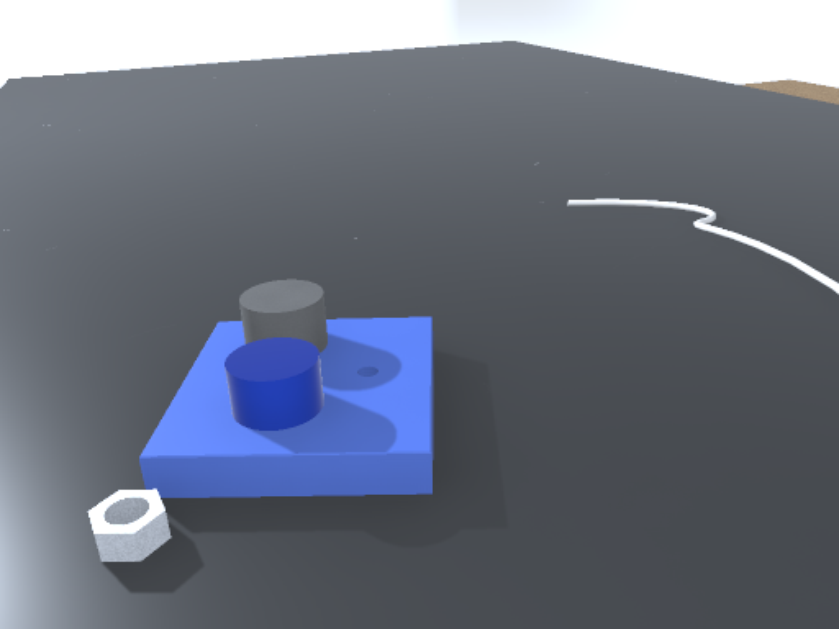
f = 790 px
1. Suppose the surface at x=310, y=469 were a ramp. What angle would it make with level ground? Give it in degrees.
90 deg
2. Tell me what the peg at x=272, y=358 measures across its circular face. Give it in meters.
0.030 metres
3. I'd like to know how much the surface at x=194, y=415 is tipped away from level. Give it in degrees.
0 deg
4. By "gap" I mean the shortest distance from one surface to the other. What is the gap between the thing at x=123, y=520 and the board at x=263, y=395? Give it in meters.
0.009 metres
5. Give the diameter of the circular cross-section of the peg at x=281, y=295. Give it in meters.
0.031 metres
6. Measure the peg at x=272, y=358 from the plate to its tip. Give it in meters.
0.018 metres
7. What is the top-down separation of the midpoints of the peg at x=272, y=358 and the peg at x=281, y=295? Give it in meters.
0.045 metres
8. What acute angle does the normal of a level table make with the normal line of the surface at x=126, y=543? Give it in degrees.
90 deg
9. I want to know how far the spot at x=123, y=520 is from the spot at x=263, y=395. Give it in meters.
0.054 metres
